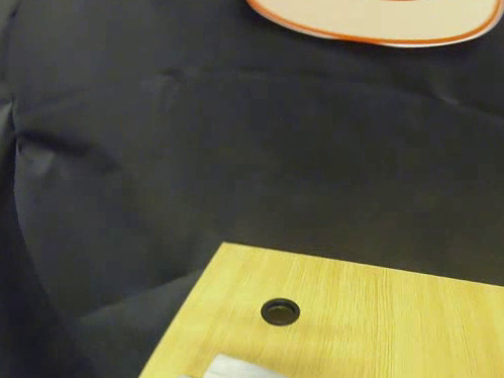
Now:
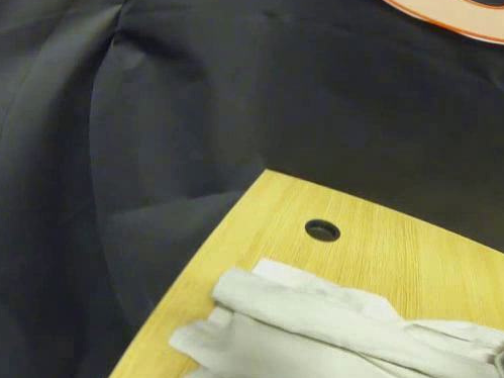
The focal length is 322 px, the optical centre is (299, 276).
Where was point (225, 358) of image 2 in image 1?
out of view
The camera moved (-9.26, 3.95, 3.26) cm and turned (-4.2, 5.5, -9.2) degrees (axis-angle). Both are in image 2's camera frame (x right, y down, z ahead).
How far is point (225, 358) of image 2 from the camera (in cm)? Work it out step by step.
In image 1: out of view, so can't triangulate
Estimated depth: about 26.9 cm
